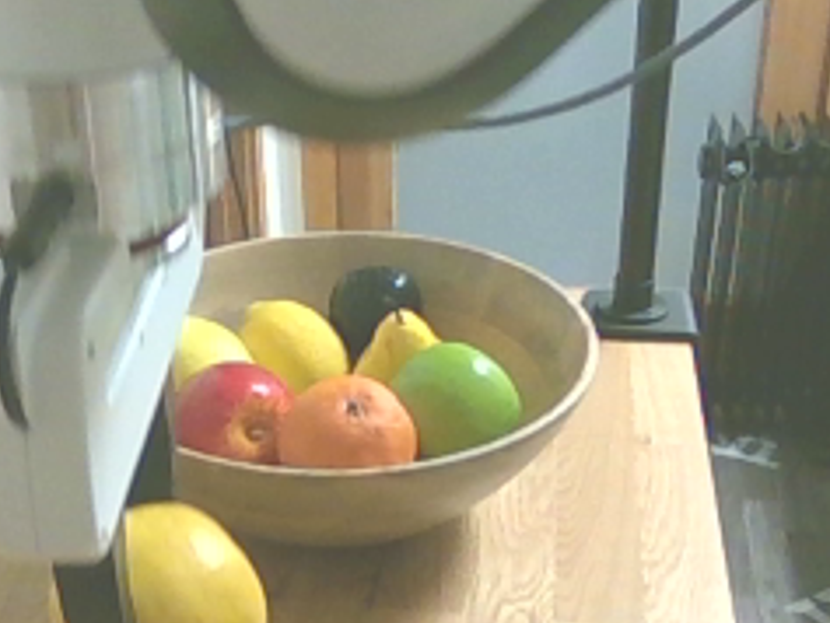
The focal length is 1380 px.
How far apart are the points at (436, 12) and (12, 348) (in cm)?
14.0
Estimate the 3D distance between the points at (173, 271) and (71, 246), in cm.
9.4
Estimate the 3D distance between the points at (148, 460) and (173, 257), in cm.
8.6
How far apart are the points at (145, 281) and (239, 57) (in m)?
0.168
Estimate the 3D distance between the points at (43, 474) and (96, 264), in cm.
6.1
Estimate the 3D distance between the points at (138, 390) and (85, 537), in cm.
6.4
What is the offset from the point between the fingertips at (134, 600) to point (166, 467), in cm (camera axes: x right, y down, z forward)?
1.2, -5.0, 0.7
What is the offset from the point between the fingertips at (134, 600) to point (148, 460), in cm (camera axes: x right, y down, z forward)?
0.5, -5.3, 0.6
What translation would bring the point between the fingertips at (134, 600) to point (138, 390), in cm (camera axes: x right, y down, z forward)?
0.7, -7.9, -9.1
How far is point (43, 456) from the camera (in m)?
0.377
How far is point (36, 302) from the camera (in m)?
0.371
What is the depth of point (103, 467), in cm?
39.2
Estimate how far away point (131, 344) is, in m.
0.426
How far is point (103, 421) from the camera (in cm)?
39.1
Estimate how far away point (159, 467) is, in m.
0.535
